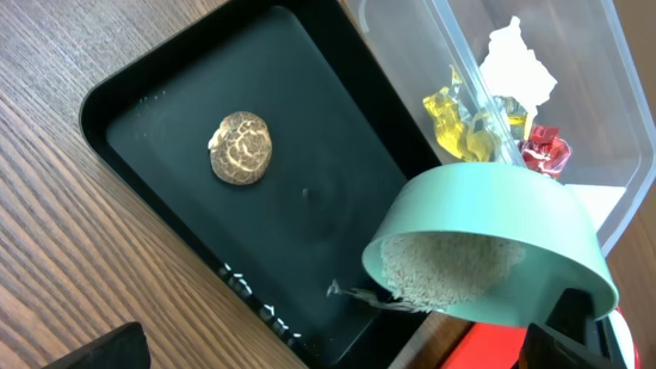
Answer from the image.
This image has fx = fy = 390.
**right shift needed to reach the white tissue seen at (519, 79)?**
yes

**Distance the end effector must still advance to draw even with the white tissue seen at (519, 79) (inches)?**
About 12.1 inches, forward only.

